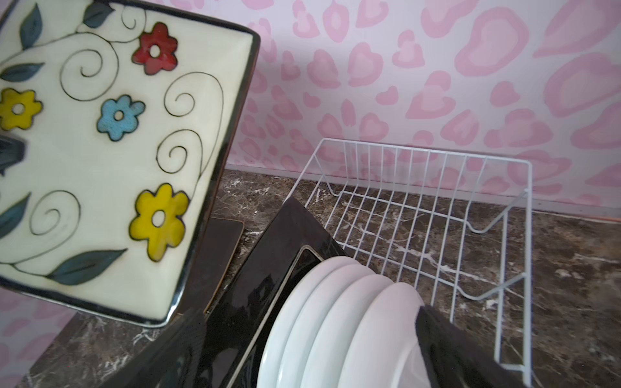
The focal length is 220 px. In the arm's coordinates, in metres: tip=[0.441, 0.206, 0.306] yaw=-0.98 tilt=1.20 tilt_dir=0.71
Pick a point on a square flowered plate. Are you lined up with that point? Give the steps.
Square flowered plate: at (101, 151)
Spot straight below the gripper: (349, 355)
Gap right in the picture ≈ -0.156 m
Gap up in the picture ≈ 0.108 m
Picture right, in the arm's axes = (cos(yaw), sin(yaw)) = (cos(-0.98), sin(-0.98)) = (0.557, -0.830)
Picture up, in the arm's axes = (-sin(yaw), cos(yaw)) = (0.830, 0.557)
Move = gap right × picture right + gap up × picture up = -0.156 × (0.557, -0.830) + 0.108 × (0.830, 0.557) = (0.003, 0.190) m
Target = tip + move = (0.441, 0.206) + (0.003, 0.190) = (0.444, 0.396) m
Length of the move = √(0.003² + 0.190²) = 0.190 m
Lined up (within 0.02 m)? 0.190 ≥ 0.02, so no
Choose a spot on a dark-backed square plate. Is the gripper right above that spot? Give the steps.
Dark-backed square plate: at (285, 269)
Spot straight below the gripper: (349, 355)
Gap right in the picture ≈ -0.053 m
Gap up in the picture ≈ 0.066 m
Picture right, in the arm's axes = (cos(yaw), sin(yaw)) = (cos(-0.98), sin(-0.98)) = (0.557, -0.830)
Picture up, in the arm's axes = (-sin(yaw), cos(yaw)) = (0.830, 0.557)
Move = gap right × picture right + gap up × picture up = -0.053 × (0.557, -0.830) + 0.066 × (0.830, 0.557) = (0.025, 0.081) m
Target = tip + move = (0.441, 0.206) + (0.025, 0.081) = (0.466, 0.287) m
Length of the move = √(0.025² + 0.081²) = 0.085 m
Lined up (within 0.02 m)? 0.085 ≥ 0.02, so no
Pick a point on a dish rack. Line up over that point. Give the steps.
Dish rack: at (436, 214)
Spot straight below the gripper: (349, 355)
Gap right in the picture ≈ 0.166 m
Gap up in the picture ≈ 0.224 m
Picture right, in the arm's axes = (cos(yaw), sin(yaw)) = (cos(-0.98), sin(-0.98)) = (0.557, -0.830)
Picture up, in the arm's axes = (-sin(yaw), cos(yaw)) = (0.830, 0.557)
Move = gap right × picture right + gap up × picture up = 0.166 × (0.557, -0.830) + 0.224 × (0.830, 0.557) = (0.278, -0.013) m
Target = tip + move = (0.441, 0.206) + (0.278, -0.013) = (0.719, 0.193) m
Length of the move = √(0.278² + (-0.013)²) = 0.278 m
Lined up before moving (within 0.02 m)? 0.278 ≥ 0.02, so no
